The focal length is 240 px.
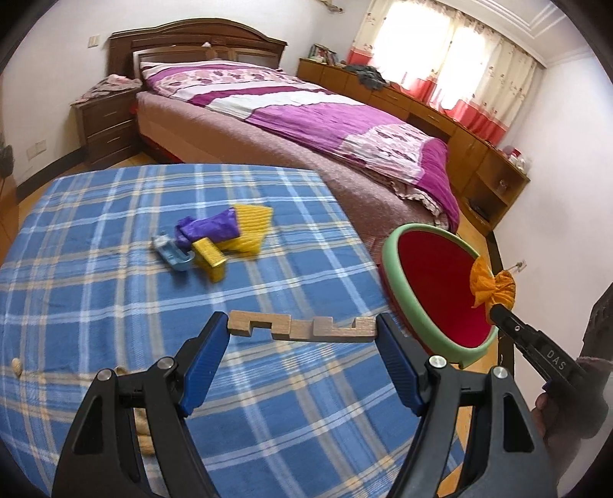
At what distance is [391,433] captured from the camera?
167mm

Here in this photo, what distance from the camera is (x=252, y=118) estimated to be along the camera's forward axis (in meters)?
0.856

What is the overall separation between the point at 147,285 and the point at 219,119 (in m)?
0.920

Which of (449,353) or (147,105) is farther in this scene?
(147,105)

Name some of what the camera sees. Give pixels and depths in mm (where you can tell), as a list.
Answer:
- checked desk [96, 238]
- notched wooden block [303, 328]: 113 mm

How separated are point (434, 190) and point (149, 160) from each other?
1649 mm

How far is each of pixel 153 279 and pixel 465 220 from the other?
2.577 meters

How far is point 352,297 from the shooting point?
27.2 cm

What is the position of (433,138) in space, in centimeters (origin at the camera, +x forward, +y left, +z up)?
(158.4, -108.0, 95.8)

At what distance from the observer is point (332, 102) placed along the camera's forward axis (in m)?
1.457

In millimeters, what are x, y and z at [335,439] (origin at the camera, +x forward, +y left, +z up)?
(157, -28, -162)

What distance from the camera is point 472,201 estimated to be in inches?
83.61

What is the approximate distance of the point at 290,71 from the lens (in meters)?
2.572

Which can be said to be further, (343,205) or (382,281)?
(343,205)

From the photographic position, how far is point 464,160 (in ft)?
6.974

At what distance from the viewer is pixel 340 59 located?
101.08 inches

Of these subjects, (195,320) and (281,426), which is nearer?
(281,426)

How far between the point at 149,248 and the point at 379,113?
2.009 m
